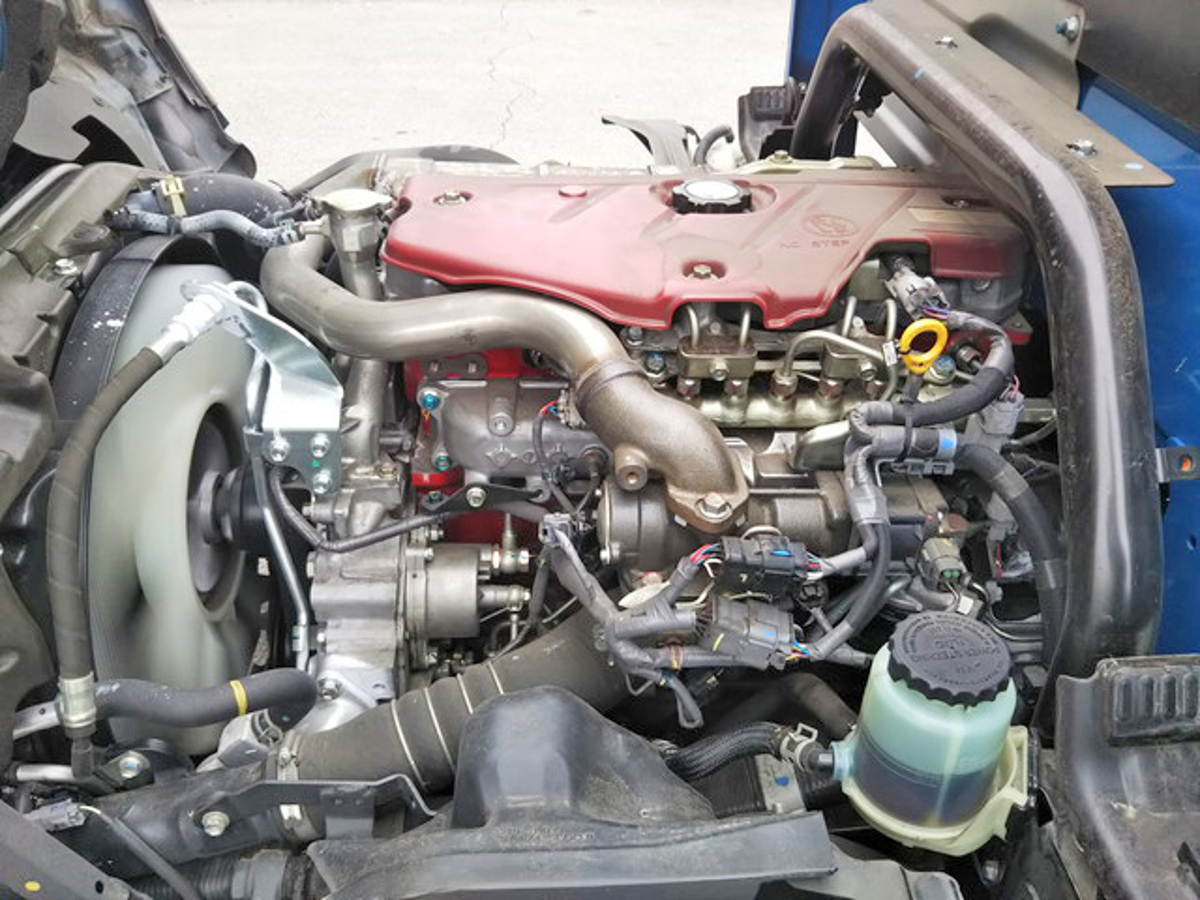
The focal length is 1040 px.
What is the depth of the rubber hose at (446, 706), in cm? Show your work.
Edges: (300, 777), (596, 645)
True size ≈ 23.6 cm
Size in pixels = √((596 − 300)² + (777 − 645)²) = 324 px
Distance = focal length × true size ÷ size in pixels = 1040 × 23.6 ÷ 324 = 75.8 cm
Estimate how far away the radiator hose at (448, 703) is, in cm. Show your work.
Edges: (298, 777), (596, 644)
True size ≈ 23.7 cm
Size in pixels = √((596 − 298)² + (777 − 644)²) = 326 px
Distance = focal length × true size ÷ size in pixels = 1040 × 23.7 ÷ 326 = 75.6 cm
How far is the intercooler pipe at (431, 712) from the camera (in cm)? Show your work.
Edges: (278, 772), (594, 636)
True size ≈ 25.0 cm
Size in pixels = √((594 − 278)² + (772 − 636)²) = 344 px
Distance = focal length × true size ÷ size in pixels = 1040 × 25.0 ÷ 344 = 75.6 cm
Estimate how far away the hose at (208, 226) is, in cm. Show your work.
Edges: (115, 212), (303, 237)
True size ≈ 16.8 cm
Size in pixels = √((303 − 115)² + (237 − 212)²) = 190 px
Distance = focal length × true size ÷ size in pixels = 1040 × 16.8 ÷ 190 = 92.0 cm
